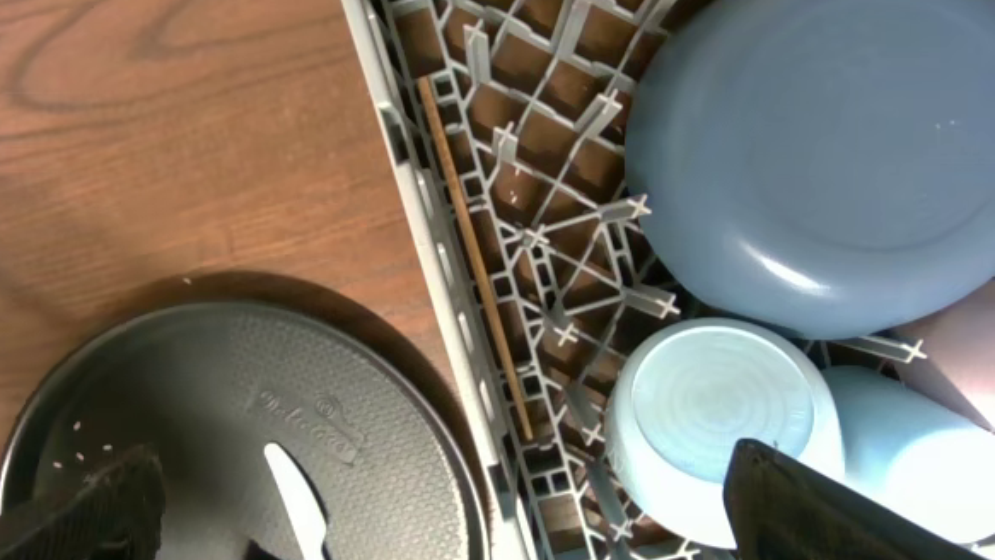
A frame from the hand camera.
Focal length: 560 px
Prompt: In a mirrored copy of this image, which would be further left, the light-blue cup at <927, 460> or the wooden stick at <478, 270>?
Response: the light-blue cup

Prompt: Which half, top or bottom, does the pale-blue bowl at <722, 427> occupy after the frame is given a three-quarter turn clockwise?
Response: top

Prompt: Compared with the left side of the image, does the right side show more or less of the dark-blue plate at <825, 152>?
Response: more

